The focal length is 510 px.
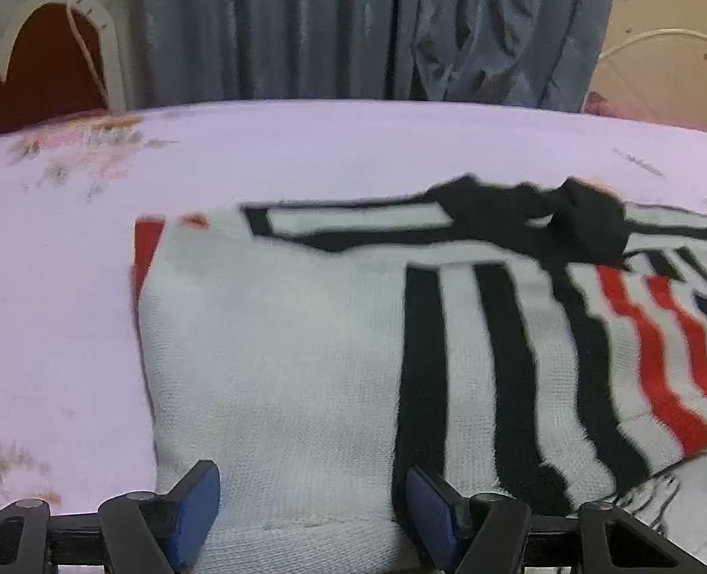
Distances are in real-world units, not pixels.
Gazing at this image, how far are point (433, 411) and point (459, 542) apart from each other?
0.070 meters

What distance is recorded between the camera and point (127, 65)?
1.275m

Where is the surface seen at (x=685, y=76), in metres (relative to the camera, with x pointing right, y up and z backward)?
(1.319, 0.879, -1.581)

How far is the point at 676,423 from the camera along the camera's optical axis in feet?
0.522

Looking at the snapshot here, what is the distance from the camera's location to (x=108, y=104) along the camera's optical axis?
4.301 ft

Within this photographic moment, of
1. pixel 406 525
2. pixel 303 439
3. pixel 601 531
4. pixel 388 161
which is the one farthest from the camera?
pixel 388 161

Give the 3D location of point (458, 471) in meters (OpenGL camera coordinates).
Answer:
(0.032, -0.054, -0.142)

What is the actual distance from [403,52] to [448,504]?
4.854 ft

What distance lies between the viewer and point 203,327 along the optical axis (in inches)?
7.00

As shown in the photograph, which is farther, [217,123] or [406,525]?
[217,123]

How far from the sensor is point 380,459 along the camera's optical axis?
142 millimetres

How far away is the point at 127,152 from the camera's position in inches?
13.36

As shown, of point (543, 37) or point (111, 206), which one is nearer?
point (111, 206)

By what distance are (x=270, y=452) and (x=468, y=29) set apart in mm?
1497

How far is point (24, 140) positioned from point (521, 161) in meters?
0.417

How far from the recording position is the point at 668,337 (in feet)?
0.642

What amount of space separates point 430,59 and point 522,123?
1.060 meters

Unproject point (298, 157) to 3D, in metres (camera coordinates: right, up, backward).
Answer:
(-0.036, 0.088, -0.336)

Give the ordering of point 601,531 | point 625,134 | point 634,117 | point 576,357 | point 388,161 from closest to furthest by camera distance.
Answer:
point 601,531, point 576,357, point 388,161, point 625,134, point 634,117

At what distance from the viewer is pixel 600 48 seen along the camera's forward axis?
4.424ft

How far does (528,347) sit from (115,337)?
165mm

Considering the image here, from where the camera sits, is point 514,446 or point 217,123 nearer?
point 514,446

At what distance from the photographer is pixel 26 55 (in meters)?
1.163
